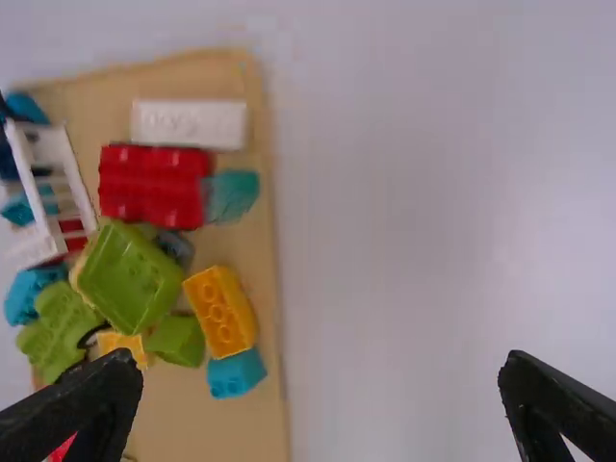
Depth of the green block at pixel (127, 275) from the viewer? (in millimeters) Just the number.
284
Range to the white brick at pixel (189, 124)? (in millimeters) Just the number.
271
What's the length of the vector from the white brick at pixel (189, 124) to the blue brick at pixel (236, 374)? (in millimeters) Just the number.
183
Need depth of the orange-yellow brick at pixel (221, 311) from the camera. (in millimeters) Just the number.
270
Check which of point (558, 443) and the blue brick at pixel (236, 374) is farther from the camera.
blue brick at pixel (236, 374)
